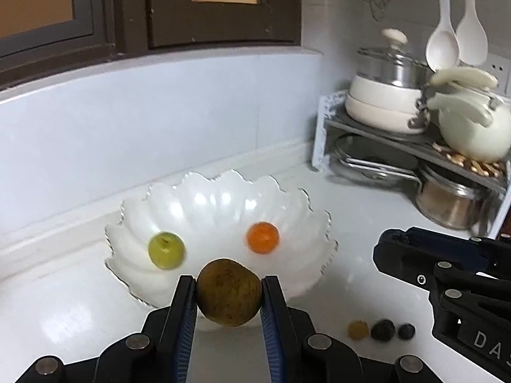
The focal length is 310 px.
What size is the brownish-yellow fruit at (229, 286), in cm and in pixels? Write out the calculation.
Actual size ≈ 2.6 cm
Edges: (229, 259), (229, 326)
Size in pixels = 326 − 259 = 67 px
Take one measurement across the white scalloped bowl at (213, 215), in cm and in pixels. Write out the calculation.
Actual size ≈ 27.7 cm
Edges: (109, 243), (328, 231)
Size in pixels = √((328 − 109)² + (243 − 231)²) = 219 px
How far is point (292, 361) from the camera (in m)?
0.071
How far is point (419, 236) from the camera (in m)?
0.153
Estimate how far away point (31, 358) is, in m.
0.269
